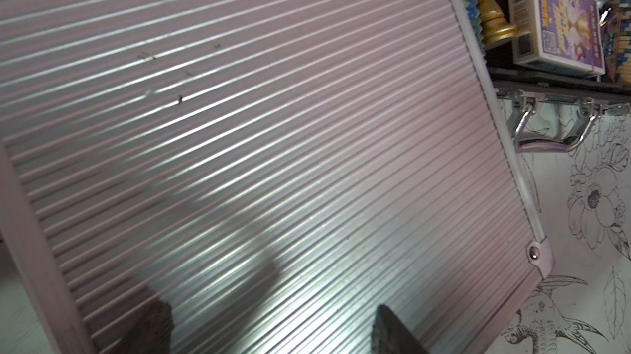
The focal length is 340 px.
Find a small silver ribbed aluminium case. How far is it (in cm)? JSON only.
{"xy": [208, 70], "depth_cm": 11.3}
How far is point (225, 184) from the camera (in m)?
0.111
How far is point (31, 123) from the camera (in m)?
0.091
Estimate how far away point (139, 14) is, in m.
0.105
